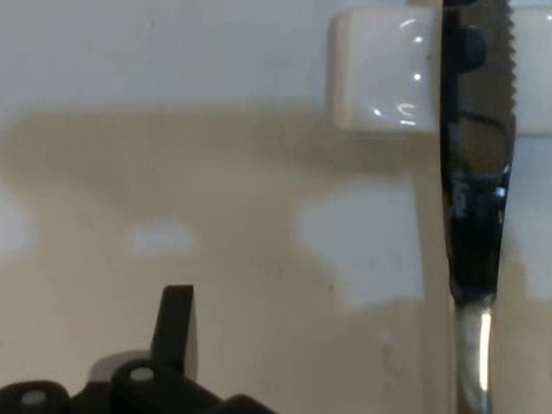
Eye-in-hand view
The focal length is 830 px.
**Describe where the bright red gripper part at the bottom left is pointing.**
The gripper part at the bottom left is black, not red, and its finger points upward.

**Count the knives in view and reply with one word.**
One

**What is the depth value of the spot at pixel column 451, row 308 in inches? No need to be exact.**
Around 9in.

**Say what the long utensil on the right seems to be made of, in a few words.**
Shiny metal

